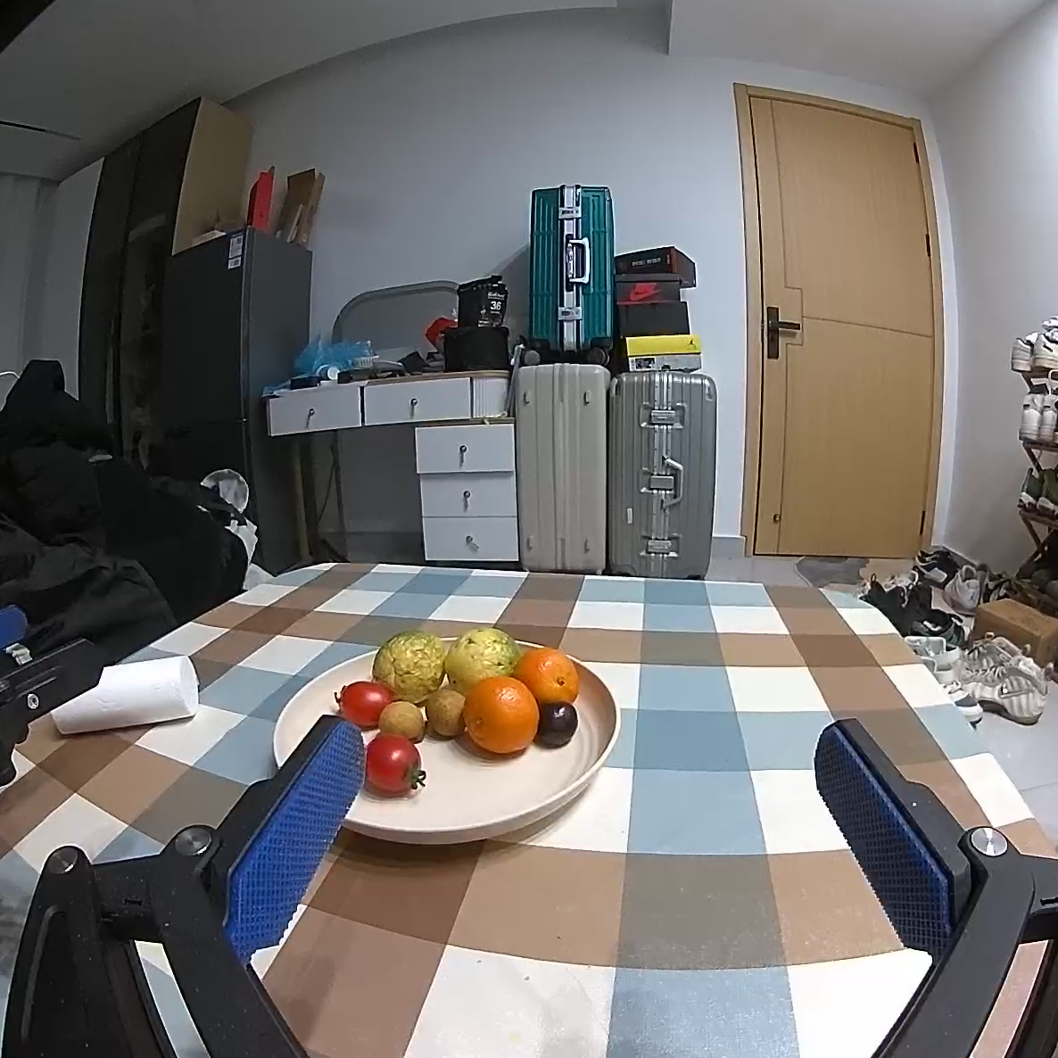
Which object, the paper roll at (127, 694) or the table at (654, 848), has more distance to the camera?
It would be the paper roll.

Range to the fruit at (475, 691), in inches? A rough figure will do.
The fruit at (475, 691) sits about 11 in away.

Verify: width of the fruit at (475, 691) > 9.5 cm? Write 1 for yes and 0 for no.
0

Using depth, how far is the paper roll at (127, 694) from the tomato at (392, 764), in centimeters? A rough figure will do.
Best guess: 22 cm.

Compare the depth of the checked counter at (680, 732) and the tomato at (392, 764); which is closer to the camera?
Closer: the tomato

